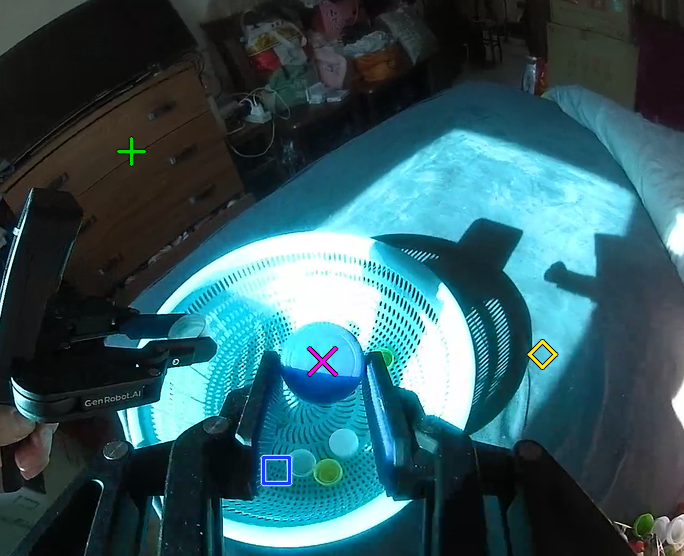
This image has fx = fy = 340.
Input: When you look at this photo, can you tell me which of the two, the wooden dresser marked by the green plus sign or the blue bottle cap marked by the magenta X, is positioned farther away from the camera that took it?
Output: The wooden dresser.
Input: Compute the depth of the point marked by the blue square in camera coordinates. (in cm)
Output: Roughly 32.2 centimetres.
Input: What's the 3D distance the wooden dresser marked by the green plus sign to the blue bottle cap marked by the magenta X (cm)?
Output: Roughly 113.1 centimetres.
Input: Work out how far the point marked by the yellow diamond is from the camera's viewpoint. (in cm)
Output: Roughly 37.2 centimetres.
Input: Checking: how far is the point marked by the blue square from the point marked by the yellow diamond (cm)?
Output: Roughly 35.3 centimetres.
